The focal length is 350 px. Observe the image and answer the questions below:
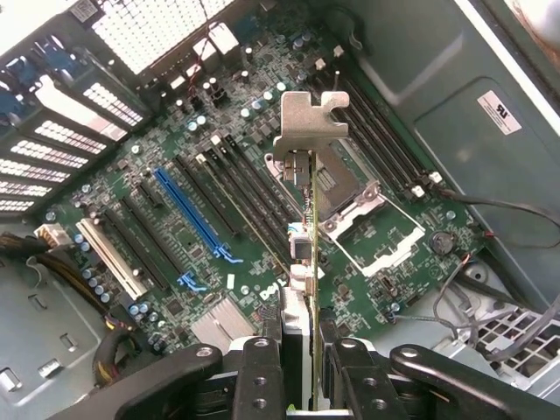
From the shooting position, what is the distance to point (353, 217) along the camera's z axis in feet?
1.017

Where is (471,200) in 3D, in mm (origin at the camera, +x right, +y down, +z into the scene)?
(154, -11, 274)

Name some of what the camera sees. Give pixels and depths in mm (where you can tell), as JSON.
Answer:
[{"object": "CPU socket", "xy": [338, 182], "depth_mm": 318}, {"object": "motherboard", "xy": [262, 96], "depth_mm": 319}, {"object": "gpu", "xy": [308, 131]}]

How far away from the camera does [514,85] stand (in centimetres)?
18.7

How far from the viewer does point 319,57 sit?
12.58 inches

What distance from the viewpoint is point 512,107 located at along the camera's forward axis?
20.4 cm

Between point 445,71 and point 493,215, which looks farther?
point 493,215

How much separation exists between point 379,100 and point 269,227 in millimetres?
157

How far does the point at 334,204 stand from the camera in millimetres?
318

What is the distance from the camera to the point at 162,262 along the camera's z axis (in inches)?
12.52

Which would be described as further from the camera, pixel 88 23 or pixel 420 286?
pixel 420 286

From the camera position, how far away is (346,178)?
1.044 ft

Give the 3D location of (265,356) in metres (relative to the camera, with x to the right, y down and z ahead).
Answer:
(-0.004, 0.041, 0.098)

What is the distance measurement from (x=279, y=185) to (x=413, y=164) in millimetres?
126

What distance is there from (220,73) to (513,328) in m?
0.350

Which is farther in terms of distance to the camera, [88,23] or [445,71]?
[445,71]

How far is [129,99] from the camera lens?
0.270m

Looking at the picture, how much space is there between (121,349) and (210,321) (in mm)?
75
